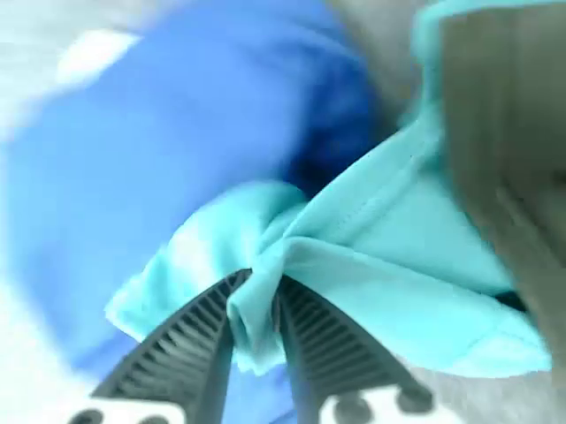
The range from the camera to the surface at 418,44 is 195 mm.
By my estimate, the blue shirt near 160,159 is 194 mm from the camera.
The camera depth at the surface at 240,405 is 236 mm.
The segment joining the surface at 120,214 and the blue shirt near 160,159 has a length of 36 mm.
Measured from the camera, the surface at 28,147 is 201 mm away.
The picture puts the surface at 325,390 at a depth of 82 mm.
Looking at the surface at 22,162 and the surface at 19,351, what sits nearer the lens is the surface at 22,162.
The surface at 120,214 appears at a camera distance of 203 mm.
